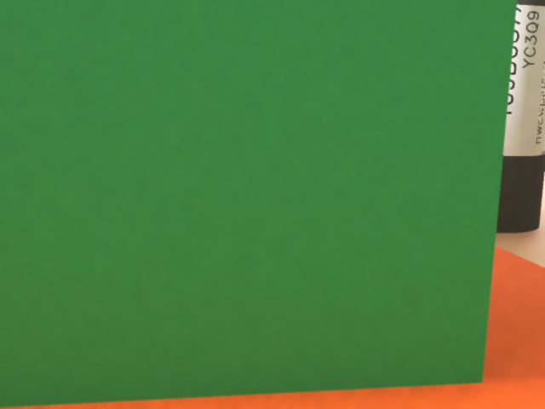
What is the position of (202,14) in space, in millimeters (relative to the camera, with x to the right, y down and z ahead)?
(-18, -49, 261)

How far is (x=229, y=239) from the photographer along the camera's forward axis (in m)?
0.28

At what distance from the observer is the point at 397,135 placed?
282mm

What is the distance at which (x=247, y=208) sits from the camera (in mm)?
274

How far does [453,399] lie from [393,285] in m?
0.04

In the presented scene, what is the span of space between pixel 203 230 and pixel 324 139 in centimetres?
4.1

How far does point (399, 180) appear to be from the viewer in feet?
0.93

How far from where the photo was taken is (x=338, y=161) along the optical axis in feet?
0.91

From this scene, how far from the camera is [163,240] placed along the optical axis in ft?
0.89

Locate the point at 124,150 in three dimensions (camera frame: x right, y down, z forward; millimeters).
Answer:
(-38, -14, 263)

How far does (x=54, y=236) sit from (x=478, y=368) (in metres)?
0.13

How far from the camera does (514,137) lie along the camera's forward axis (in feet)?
1.70

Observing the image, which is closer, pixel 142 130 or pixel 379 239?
pixel 142 130

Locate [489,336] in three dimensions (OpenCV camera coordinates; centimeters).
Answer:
(7.4, 4.5, 34.9)

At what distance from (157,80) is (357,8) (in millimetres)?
57

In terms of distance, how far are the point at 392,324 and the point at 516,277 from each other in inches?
6.21

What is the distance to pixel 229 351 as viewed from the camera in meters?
0.28

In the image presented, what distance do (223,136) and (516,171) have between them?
287 millimetres

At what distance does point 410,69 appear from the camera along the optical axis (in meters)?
0.28
